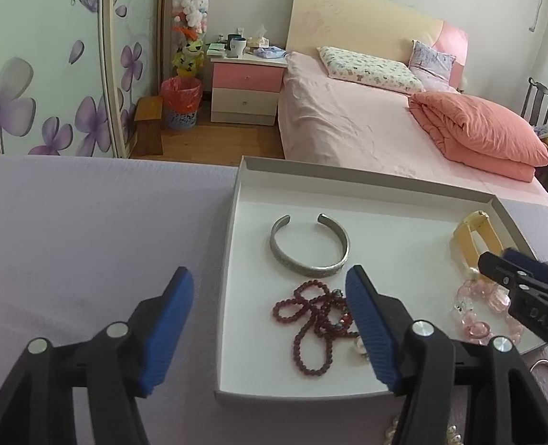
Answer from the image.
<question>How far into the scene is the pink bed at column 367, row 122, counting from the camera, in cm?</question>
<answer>That's 117.6 centimetres.</answer>
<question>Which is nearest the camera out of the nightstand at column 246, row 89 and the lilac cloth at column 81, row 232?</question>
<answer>The lilac cloth sits closer.</answer>
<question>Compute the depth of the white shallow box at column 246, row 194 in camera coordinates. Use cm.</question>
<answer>The depth is 27.5 centimetres.</answer>
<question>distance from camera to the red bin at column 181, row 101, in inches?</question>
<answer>Maybe 61.4 inches.</answer>
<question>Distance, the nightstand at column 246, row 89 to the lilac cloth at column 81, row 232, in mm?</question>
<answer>Somewhere around 1687 millimetres.</answer>
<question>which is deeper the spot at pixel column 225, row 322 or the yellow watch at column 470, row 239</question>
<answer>It's the yellow watch at column 470, row 239.</answer>
